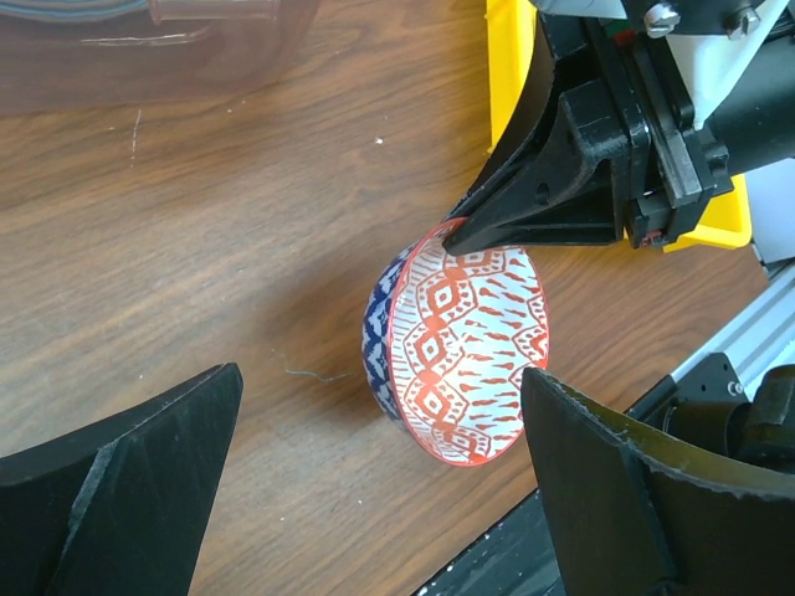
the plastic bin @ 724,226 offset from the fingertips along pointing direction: 10 in.
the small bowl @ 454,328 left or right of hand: Right.
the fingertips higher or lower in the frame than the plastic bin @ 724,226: Lower.
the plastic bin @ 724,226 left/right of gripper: Right.
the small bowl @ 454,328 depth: 11 in.
